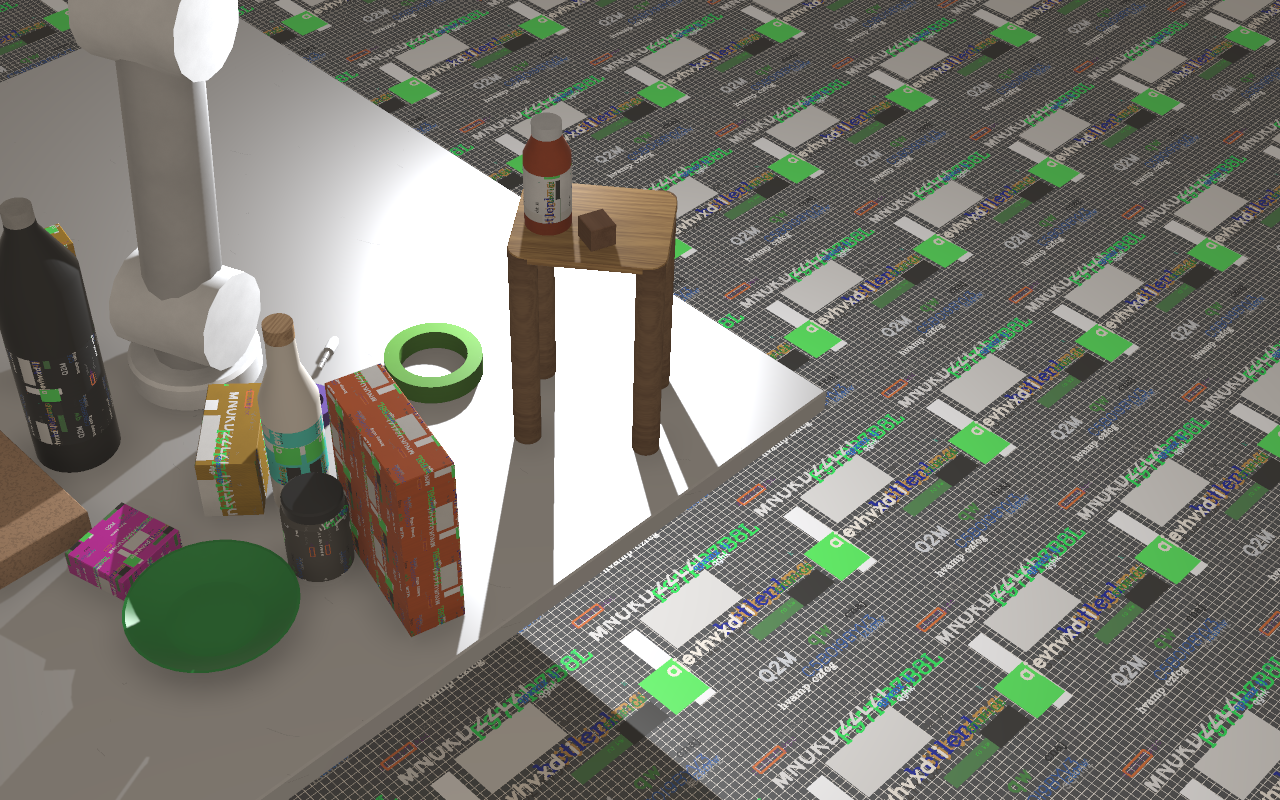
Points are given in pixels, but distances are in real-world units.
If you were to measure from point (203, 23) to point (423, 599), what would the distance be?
58.6 cm

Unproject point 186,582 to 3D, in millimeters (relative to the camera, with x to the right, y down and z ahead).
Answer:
(-443, 178, 1759)

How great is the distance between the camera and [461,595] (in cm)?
172.4

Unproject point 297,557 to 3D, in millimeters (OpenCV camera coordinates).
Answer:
(-333, 153, 1746)

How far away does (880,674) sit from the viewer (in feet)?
8.380

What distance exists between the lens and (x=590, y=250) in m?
1.761

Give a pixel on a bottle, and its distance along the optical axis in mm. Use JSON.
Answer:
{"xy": [289, 408], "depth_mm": 1743}

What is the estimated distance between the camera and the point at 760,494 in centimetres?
281.2

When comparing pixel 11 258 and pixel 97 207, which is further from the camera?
pixel 97 207

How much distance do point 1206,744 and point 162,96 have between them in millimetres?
1634

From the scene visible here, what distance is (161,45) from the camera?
1.681m

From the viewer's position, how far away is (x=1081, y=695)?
2534 mm

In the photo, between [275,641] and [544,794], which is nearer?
[275,641]

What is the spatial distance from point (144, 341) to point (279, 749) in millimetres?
522

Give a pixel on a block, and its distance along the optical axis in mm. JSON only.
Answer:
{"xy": [597, 230], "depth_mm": 1747}

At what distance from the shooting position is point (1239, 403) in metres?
2.990

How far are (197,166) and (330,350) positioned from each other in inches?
11.45

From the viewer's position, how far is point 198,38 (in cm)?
171.0
